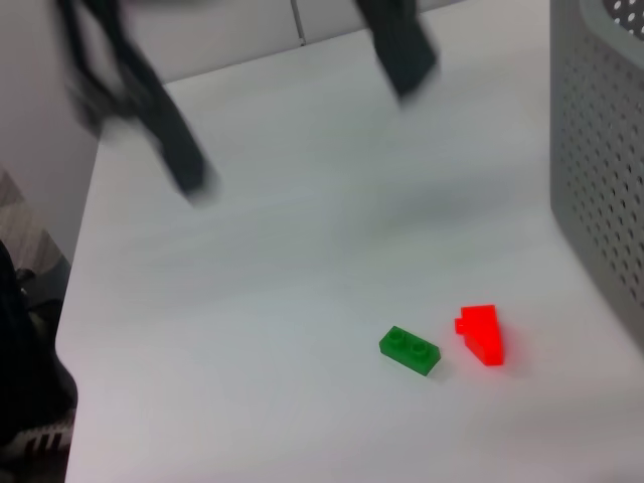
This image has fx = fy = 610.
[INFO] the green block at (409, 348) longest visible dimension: 0.033 m
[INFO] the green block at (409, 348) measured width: 0.018 m
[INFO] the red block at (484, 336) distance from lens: 0.330 m
